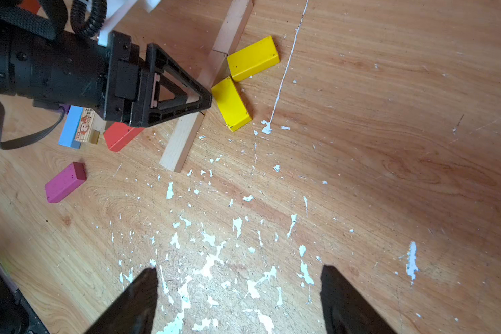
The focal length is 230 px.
Query: Comparing the red block near (119, 134) with the blue block near (68, 136), which one lies farther from the fingertips of the gripper?
Result: The blue block
Query: In this gripper-camera view, which is farther from the fingertips: the yellow block near (257, 57) or the magenta block near (72, 177)?
Result: The magenta block
